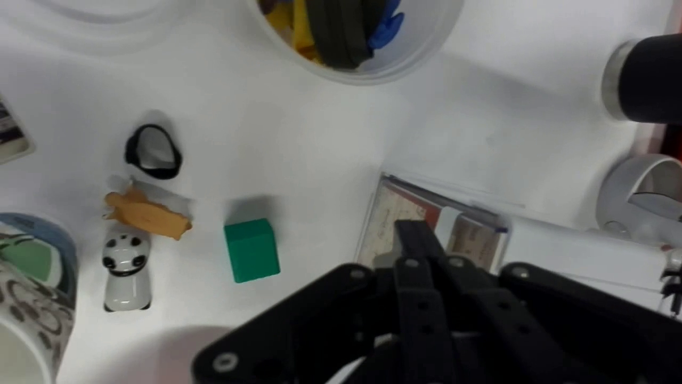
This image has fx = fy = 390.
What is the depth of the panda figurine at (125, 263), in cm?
24.4
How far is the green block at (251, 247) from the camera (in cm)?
26.0
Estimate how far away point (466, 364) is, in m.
0.082
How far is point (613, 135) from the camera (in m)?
0.370
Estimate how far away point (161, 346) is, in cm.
27.2
